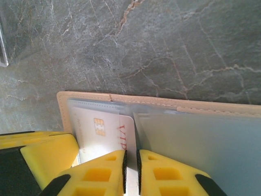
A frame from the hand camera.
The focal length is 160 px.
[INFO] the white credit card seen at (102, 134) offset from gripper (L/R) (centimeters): left 2.1
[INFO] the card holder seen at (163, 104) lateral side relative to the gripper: right
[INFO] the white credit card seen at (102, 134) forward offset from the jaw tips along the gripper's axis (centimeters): 1.8
